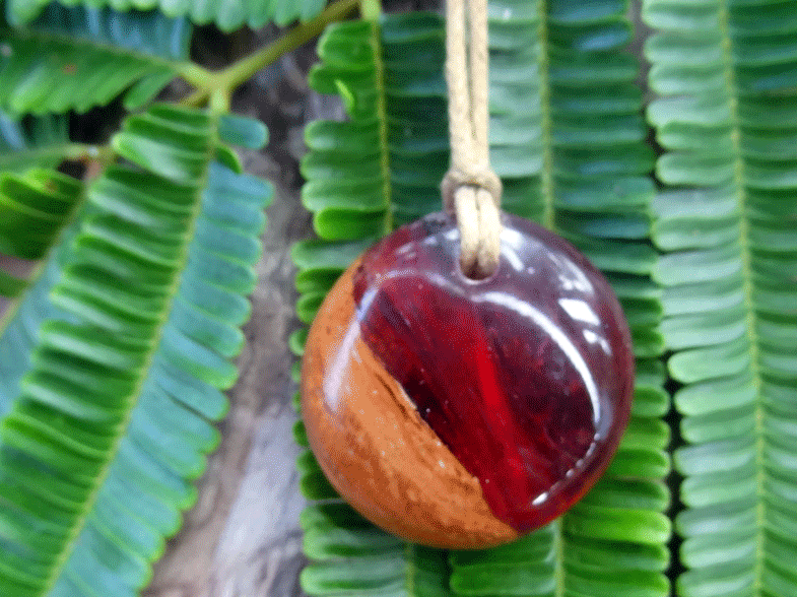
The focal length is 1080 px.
> Depth of the red resin pendant at pixel x=466, y=384 from the viewer?
A) 8.6 centimetres
B) 18.1 centimetres
A
> The surface at x=520, y=144: more than 4.7 centimetres from the lens or not?
A) No
B) Yes
B
> What is the direct line distance between the red resin pendant at pixel x=466, y=384 and the surface at x=774, y=320?
A) 3.3 centimetres
B) 4.7 centimetres
A
> distance from camera to the surface at x=717, y=247?
A) 10.0 centimetres
B) 6.2 centimetres
A
> How much distance separates the camera from the surface at x=79, y=567?
A) 15.8 centimetres
B) 9.9 centimetres
B
> Give me the direct distance from the surface at x=717, y=247 to the surface at x=79, y=567.
A) 12.1 centimetres
B) 6.6 centimetres
B
> How far into the scene is the surface at x=774, y=320, counting from the camera?
A) 14.7 centimetres
B) 10.0 centimetres
C) 21.4 centimetres
B
